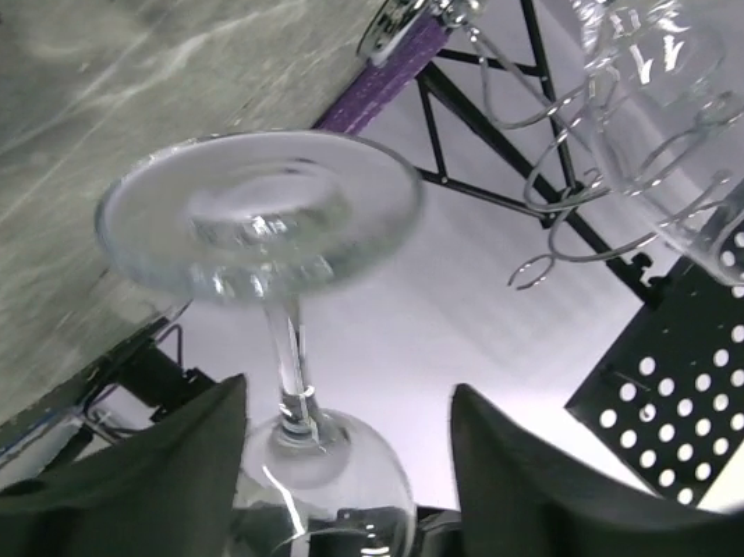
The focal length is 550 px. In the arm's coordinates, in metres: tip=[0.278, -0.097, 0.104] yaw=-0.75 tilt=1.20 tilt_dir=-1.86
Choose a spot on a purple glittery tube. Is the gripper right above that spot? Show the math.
Purple glittery tube: pixel (374, 91)
Spot straight below the gripper: (36, 136)
Gap right in the image ≈ 0.097 m
Gap up in the image ≈ -0.431 m, ignoring height (the point only appears above the landing spot because of the viewpoint)
Image right, in the arm's axes = (cos(yaw), sin(yaw)) = (cos(-0.75), sin(-0.75)) = (0.732, -0.682)
Image up, in the arm's axes = (-sin(yaw), cos(yaw)) = (0.682, 0.732)
Move = gap right * image right + gap up * image up = 0.097 * (0.732, -0.682) + (-0.431) * (0.682, 0.732) = (-0.223, -0.382) m
New position = tip + move = (0.278, -0.097) + (-0.223, -0.382) = (0.055, -0.479) m
Distance to move = sqrt((-0.223)^2 + (-0.382)^2) = 0.442 m
Lined up (within 0.02 m)? 0.442 >= 0.02, so no
